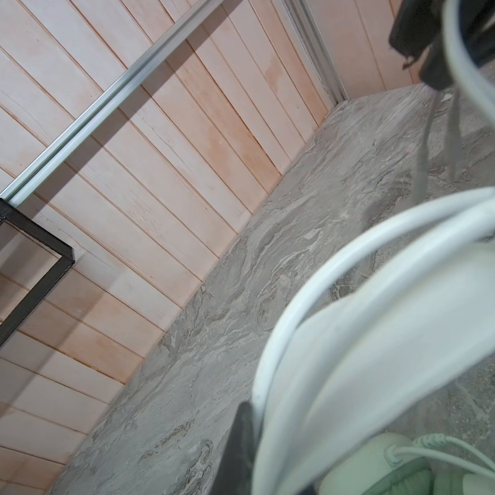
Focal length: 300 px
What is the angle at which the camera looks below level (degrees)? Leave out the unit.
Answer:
32
